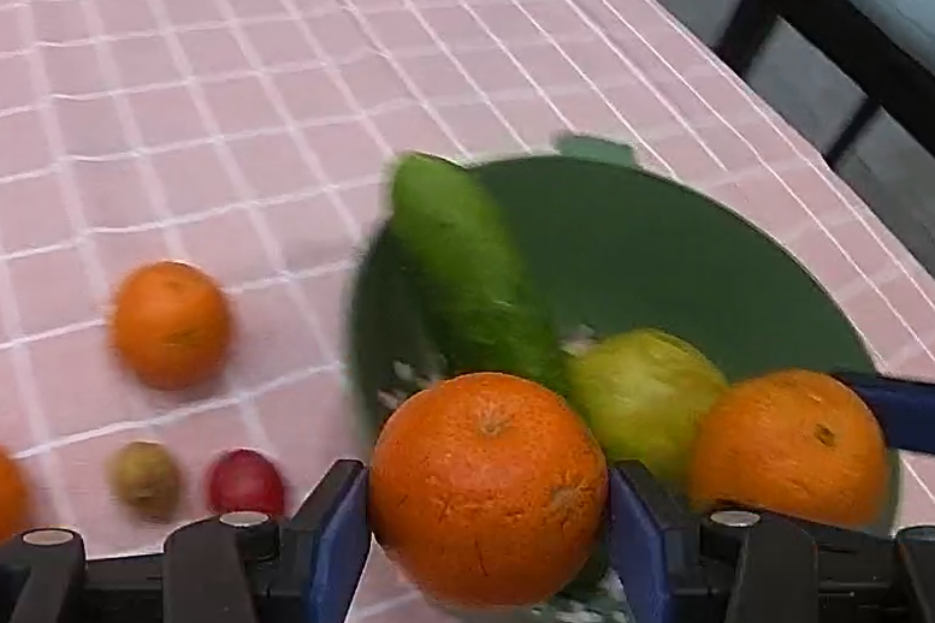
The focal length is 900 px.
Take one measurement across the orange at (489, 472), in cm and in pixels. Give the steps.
Actual span ≈ 3.9 cm
Opposite edges: (489, 373), (489, 610)
Apparent span = 610 − 373 = 237 px
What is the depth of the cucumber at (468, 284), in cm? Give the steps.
Actual span ≈ 3.7 cm
Opposite edges: (419, 308), (521, 259)
Apparent span = √((521 − 419)² + (308 − 259)²) = 113 px
Distance = focal length × actual span ÷ apparent span = 900 × 3.7 ÷ 113 = 29.5 cm
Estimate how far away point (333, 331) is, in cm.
35.7
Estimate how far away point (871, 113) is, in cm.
117.0
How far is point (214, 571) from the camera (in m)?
0.09
